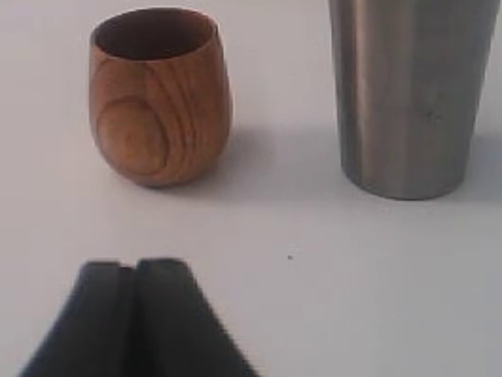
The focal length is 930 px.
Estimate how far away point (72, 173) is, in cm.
50.6
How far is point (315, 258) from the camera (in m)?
0.43
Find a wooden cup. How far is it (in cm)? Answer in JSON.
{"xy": [160, 97], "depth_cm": 44.3}
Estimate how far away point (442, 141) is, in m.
0.44
